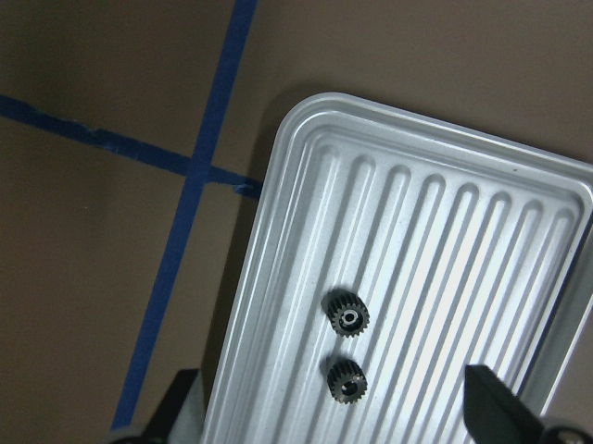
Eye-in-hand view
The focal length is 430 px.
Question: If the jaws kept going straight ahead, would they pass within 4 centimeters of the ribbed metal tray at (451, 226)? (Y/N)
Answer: N.

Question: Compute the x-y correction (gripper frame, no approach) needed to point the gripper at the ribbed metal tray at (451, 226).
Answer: 7.3 centimeters right; 4.6 centimeters up.

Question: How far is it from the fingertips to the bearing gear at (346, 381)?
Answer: Roughly 8.9 centimeters.

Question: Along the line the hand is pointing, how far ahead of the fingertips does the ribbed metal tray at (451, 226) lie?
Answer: Roughly 8.5 centimeters.

